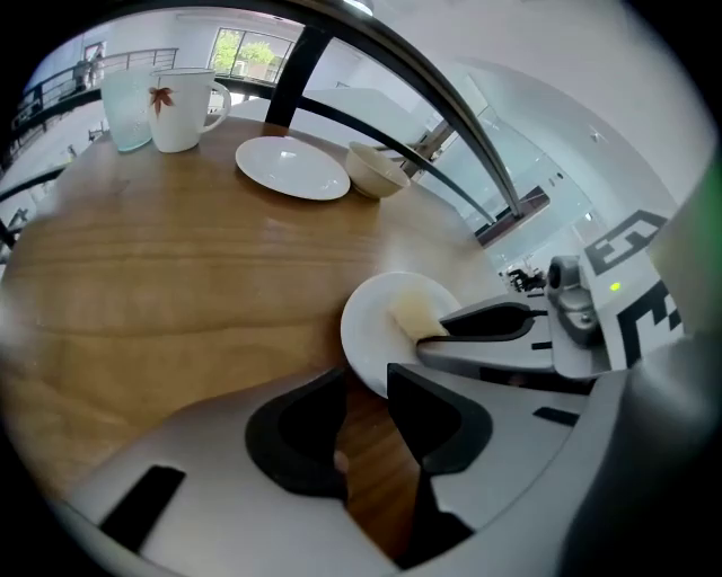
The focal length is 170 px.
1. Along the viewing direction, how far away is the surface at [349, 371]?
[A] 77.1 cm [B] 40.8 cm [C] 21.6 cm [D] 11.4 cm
[D]
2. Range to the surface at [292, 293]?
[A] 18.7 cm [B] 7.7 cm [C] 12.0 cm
[C]
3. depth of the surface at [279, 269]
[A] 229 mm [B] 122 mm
[B]
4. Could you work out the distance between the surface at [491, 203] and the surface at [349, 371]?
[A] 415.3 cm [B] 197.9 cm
[A]
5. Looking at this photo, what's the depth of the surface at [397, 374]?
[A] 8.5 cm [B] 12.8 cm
[A]
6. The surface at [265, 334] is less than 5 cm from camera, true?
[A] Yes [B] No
[B]
